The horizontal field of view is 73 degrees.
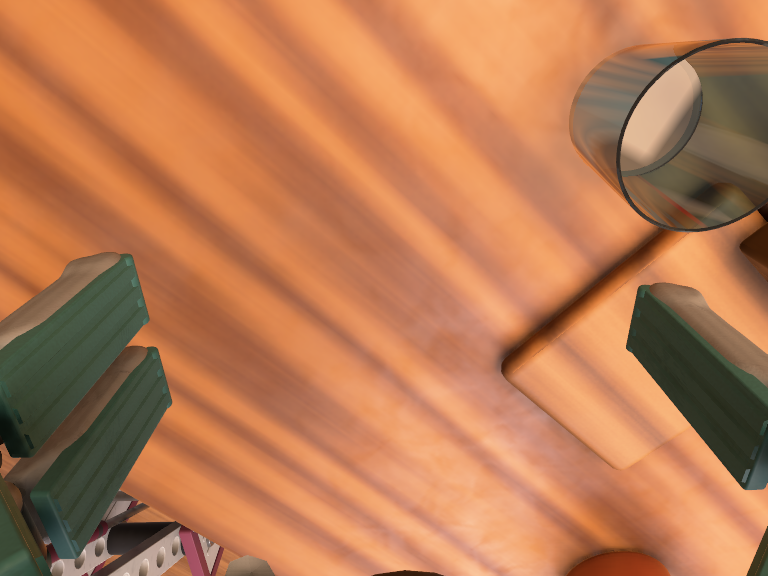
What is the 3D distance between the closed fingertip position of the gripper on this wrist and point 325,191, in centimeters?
16.3

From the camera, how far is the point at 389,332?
319mm

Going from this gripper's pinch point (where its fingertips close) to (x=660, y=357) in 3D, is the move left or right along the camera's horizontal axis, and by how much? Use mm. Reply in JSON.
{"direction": "right", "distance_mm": 60}

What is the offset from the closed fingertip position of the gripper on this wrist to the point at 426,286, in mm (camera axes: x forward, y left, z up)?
(172, -23, 10)

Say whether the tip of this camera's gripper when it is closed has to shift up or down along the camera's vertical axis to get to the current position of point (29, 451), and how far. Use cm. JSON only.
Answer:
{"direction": "down", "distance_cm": 1.8}

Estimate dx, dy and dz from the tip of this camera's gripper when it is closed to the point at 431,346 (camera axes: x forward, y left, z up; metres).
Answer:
(0.190, -0.027, -0.027)

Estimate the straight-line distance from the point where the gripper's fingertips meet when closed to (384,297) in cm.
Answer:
17.6

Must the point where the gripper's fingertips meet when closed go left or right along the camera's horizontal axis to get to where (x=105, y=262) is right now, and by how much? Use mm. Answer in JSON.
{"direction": "left", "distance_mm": 64}

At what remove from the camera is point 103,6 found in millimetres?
242

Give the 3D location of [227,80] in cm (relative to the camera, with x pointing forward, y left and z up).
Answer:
(25.6, 7.7, 10.2)

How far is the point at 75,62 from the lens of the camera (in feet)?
0.832

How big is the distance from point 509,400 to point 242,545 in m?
0.241

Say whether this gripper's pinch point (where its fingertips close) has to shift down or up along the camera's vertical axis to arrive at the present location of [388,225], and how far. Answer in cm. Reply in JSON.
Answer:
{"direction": "up", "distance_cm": 4.4}

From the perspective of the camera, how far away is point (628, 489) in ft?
1.227

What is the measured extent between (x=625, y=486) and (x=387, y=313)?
22.1cm

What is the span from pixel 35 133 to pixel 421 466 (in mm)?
307

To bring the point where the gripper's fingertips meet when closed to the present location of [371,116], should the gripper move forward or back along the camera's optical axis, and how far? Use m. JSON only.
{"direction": "forward", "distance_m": 0.130}

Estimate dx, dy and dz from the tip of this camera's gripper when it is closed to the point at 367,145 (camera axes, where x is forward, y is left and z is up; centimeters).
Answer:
(13.6, 1.0, 8.3)

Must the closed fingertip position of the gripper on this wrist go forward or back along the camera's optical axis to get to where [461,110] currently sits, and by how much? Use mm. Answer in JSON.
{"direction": "forward", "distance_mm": 128}

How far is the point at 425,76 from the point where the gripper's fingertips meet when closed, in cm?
16.6
